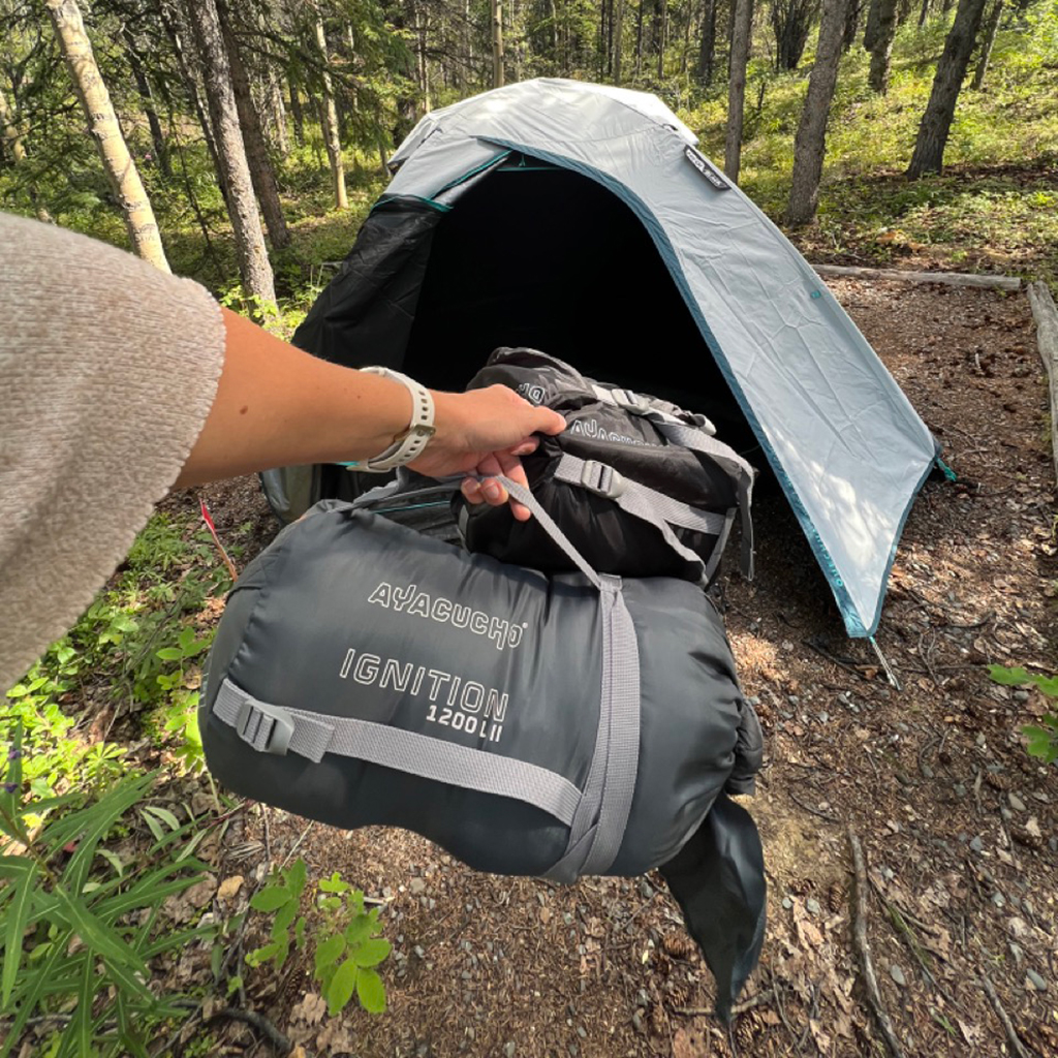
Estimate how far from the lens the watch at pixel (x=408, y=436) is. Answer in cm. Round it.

It's roughly 50 centimeters from the lens.

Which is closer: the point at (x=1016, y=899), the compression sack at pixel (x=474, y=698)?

It's the compression sack at pixel (x=474, y=698).

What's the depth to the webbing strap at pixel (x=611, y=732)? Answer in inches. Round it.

The webbing strap at pixel (x=611, y=732) sits about 20 inches away.

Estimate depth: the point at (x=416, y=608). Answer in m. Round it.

Somewhere near 0.52 meters.

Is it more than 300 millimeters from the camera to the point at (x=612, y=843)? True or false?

true

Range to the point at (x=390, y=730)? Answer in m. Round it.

I'd estimate 0.49 meters.

